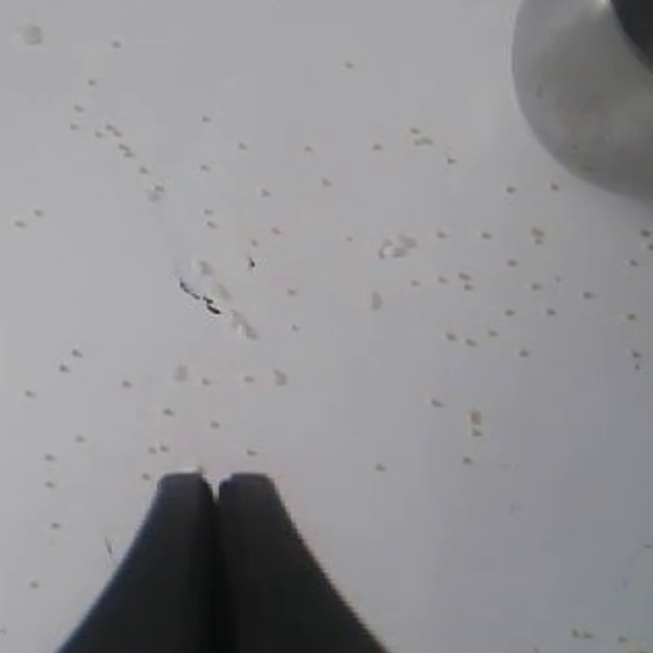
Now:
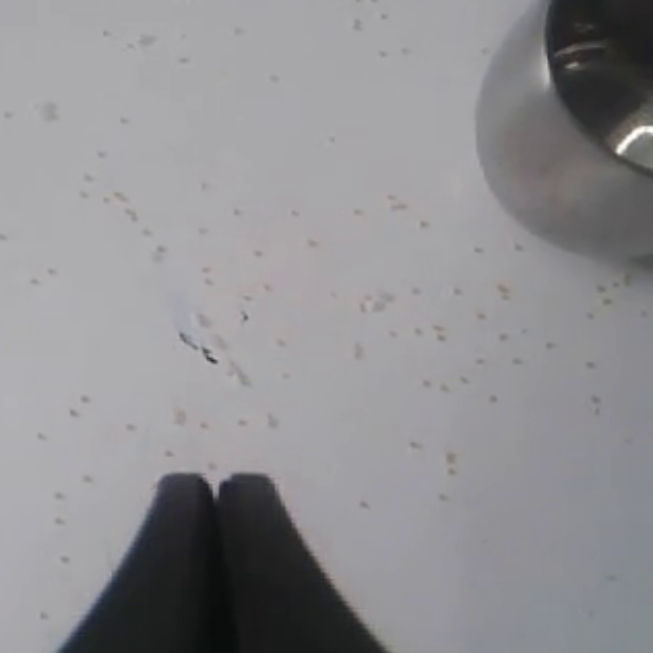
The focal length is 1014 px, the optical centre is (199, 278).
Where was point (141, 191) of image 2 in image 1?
[137, 124]
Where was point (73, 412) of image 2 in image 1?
[64, 368]
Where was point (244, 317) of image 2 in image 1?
[251, 263]
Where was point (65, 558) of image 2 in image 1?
[56, 525]
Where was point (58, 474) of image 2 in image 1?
[49, 435]
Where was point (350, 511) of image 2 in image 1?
[364, 475]
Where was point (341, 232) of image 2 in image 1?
[358, 170]
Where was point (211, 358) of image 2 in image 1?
[214, 309]
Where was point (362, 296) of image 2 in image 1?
[381, 241]
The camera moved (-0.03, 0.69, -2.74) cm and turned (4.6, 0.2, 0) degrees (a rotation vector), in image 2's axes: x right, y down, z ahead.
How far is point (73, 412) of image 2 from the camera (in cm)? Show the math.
In image 1: (64, 368)
Lens distortion: small
Without the rotation = (64, 368) rotated by (-4.6, -0.2, 0) degrees = (59, 451)
Disparity in y = 451 − 412 = 39 px
Pixels from centre = 451 − 278 = 173 px
Depth = (focal length × move down − pixels from centre × move ahead) ÷ disparity = (1014 × 0.69 − 173 × (-2.74)) ÷ 39 = (699.66 − (-474.02)) ÷ 39 = 1173.68 ÷ 39 = 30.1 cm
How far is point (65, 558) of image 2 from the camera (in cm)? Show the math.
In image 1: (56, 525)
Lens distortion: small
Without the rotation = (56, 525) rotated by (-4.6, -0.2, 0) degrees = (49, 613)
Disparity in y = 613 − 558 = 55 px
Pixels from centre = 613 − 278 = 335 px
Depth = (focal length × move down − pixels from centre × move ahead) ÷ disparity = (1014 × 0.69 − 335 × (-2.74)) ÷ 55 = (699.66 − (-917.9)) ÷ 55 = 1617.56 ÷ 55 = 29.4 cm
